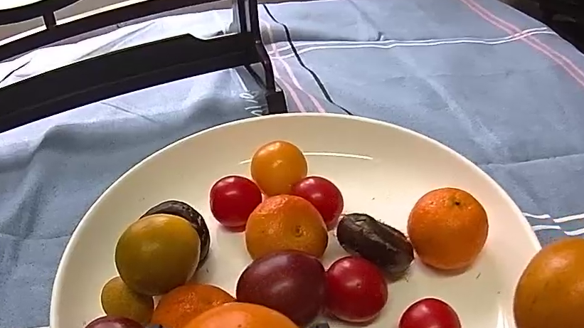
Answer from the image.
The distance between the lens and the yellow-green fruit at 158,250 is 8 inches.
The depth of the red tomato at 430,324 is 7 inches.
